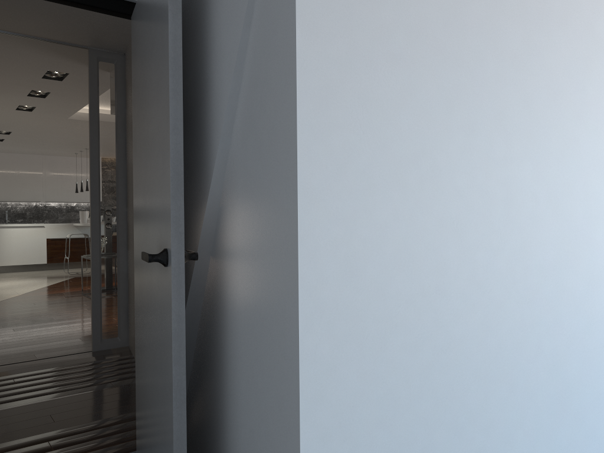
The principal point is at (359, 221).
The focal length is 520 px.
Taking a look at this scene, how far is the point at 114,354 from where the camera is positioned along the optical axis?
165 inches

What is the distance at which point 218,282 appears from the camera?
1.81m

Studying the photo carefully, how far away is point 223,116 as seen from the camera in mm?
1602

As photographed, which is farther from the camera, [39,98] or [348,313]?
[39,98]

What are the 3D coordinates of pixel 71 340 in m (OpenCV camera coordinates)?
(-2.59, 1.07, 4.67)

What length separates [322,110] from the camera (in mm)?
1218

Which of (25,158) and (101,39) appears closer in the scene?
(101,39)

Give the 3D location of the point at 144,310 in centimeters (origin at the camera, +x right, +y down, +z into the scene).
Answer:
(-89, 37, 215)

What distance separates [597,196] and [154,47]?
63.9 inches

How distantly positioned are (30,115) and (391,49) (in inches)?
288

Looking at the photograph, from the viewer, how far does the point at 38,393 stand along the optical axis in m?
3.26

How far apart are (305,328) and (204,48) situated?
1082 mm

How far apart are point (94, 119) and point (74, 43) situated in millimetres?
603

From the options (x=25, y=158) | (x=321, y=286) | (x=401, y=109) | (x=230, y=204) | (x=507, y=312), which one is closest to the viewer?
(x=321, y=286)

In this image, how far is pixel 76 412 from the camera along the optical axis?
2928 mm

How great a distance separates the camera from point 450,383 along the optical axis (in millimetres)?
1422

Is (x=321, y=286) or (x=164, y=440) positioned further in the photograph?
(x=164, y=440)

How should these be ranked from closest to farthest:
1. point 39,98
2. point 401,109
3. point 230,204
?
point 401,109
point 230,204
point 39,98

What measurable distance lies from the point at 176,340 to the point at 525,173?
3.92 feet

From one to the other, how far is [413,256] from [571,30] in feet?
3.12

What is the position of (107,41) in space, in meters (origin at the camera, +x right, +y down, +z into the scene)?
(-2.00, -1.43, 4.12)

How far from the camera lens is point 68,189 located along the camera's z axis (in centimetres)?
1166

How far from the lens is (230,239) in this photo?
5.50 ft
